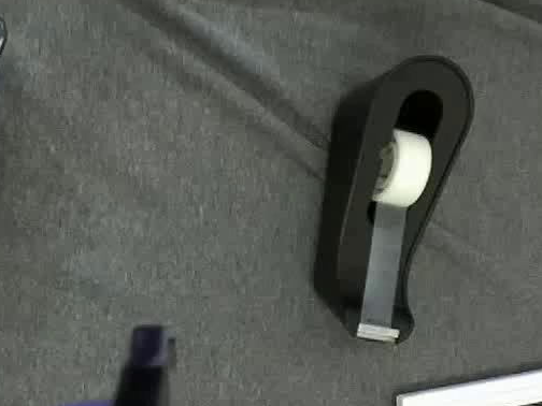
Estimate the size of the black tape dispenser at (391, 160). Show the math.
Physical span ≈ 16.5 cm
Endpoints: (345, 326), (420, 57)
Span in the image = √((420 - 345)² + (326 - 57)²) = 279 px
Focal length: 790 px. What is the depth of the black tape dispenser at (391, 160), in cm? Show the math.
Depth = focal length × physical span / span in the image = 790 × 16.5 / 279 = 46.7 cm
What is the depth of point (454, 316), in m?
0.54
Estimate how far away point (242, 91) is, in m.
0.48
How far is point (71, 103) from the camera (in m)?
0.45
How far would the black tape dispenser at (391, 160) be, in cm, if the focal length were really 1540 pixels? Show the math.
Depth = focal length × physical span / span in the image = 1540 × 16.5 / 279 = 91.1 cm
